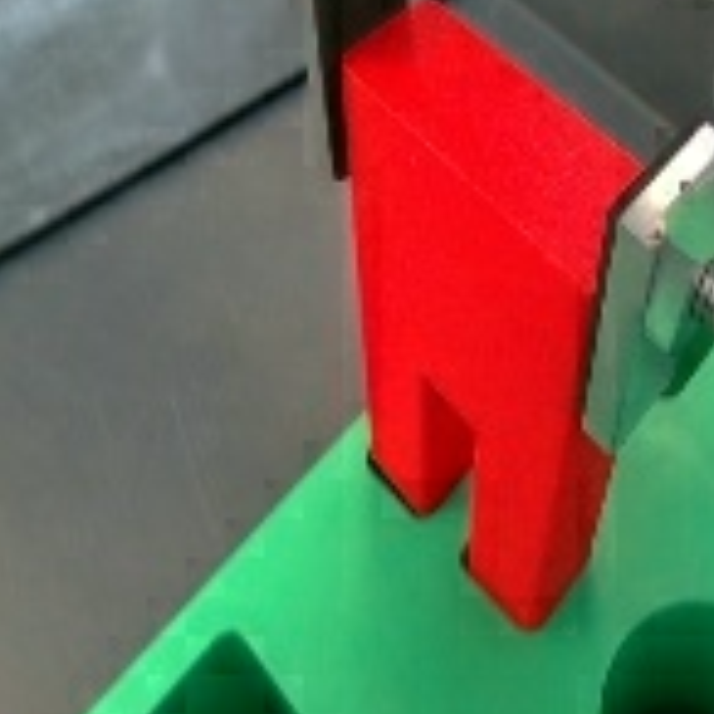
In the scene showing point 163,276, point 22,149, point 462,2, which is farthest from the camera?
point 462,2

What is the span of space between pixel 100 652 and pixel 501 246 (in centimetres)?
20.0

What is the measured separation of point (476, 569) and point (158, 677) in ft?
0.281

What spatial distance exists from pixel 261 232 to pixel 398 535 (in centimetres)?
18.4

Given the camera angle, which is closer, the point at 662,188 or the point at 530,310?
the point at 662,188

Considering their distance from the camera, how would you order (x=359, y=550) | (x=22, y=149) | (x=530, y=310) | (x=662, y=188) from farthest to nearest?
(x=22, y=149)
(x=359, y=550)
(x=530, y=310)
(x=662, y=188)

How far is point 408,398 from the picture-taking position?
189 millimetres

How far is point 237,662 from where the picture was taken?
21.4 cm

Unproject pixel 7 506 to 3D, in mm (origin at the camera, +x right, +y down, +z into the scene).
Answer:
(-135, 44, 311)

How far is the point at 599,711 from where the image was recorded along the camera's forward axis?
0.570 ft

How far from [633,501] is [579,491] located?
47 mm

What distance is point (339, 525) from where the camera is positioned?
21.6 centimetres

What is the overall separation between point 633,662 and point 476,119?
4.64 inches

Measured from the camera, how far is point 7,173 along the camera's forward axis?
38.8 centimetres

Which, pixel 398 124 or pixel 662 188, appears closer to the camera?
pixel 662 188

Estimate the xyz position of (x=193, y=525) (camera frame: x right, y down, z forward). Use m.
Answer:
(-0.060, 0.047, 0.288)

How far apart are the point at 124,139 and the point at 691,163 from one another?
1.117 feet

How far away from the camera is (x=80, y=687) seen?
26.4cm

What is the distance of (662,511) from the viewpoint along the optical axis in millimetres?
196

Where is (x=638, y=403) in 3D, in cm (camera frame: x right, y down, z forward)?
(4.9, 0.6, 12.8)

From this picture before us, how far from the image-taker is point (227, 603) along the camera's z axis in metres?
0.210

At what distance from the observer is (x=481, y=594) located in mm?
195

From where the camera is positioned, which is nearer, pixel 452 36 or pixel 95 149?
pixel 452 36
